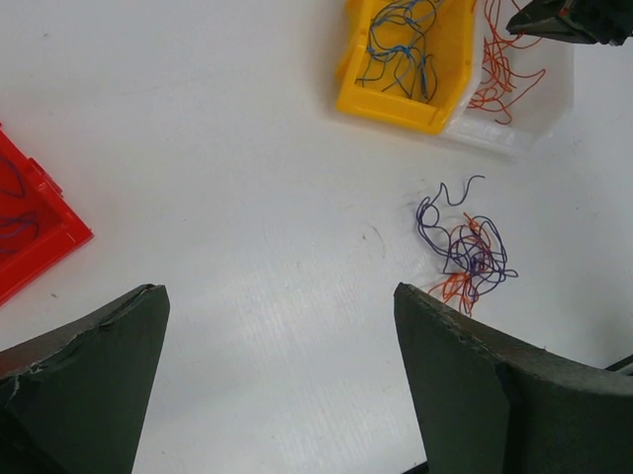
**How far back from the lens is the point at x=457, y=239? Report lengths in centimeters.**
49.0 centimeters

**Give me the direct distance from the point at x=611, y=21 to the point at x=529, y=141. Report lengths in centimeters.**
13.0 centimeters

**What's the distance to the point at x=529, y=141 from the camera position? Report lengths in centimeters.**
49.0 centimeters

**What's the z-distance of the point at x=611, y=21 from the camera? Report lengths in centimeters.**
39.4 centimeters

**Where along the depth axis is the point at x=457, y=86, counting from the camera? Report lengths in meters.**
0.433 meters

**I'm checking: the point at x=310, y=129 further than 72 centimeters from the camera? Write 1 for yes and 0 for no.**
0

